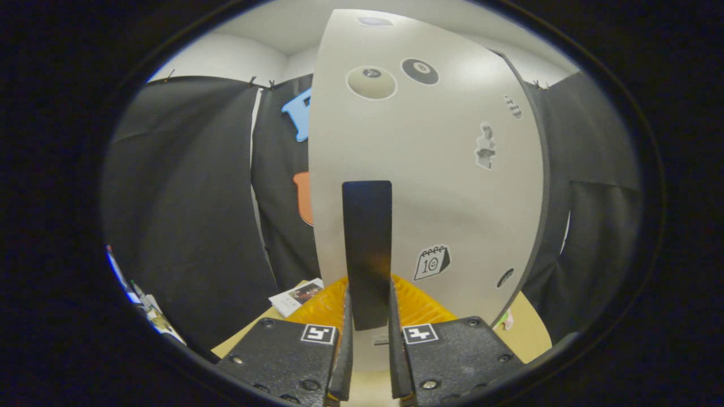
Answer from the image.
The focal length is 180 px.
### Which of the two, point x=279, y=139 or the printed leaflet near x=297, y=295, is further from the camera?
A: the printed leaflet near x=297, y=295
B: point x=279, y=139
B

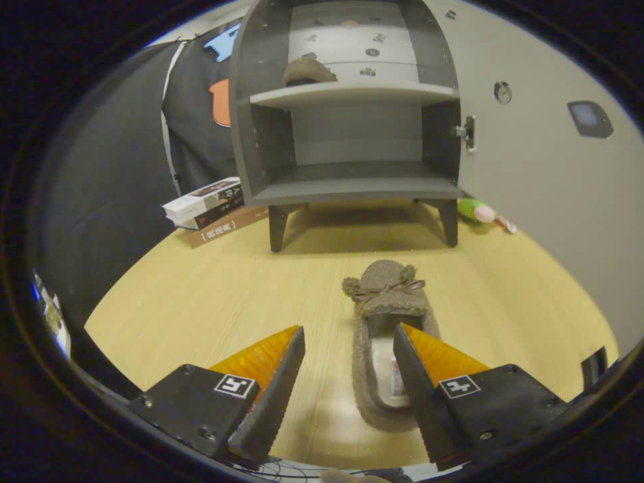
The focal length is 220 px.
### Which of the two, the pale wooden tabletop near x=193, y=302 or the shoe cabinet near x=350, y=114, is further from the camera?
A: the shoe cabinet
B: the pale wooden tabletop
A

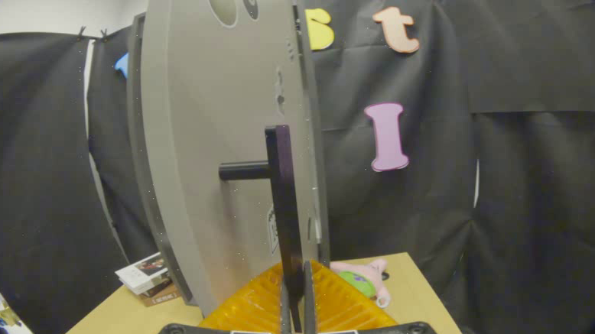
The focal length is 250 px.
### Which of the two, point x=469, y=207 or the pink plush toy near x=364, y=277, is further from the camera?
A: point x=469, y=207
B: the pink plush toy near x=364, y=277
A

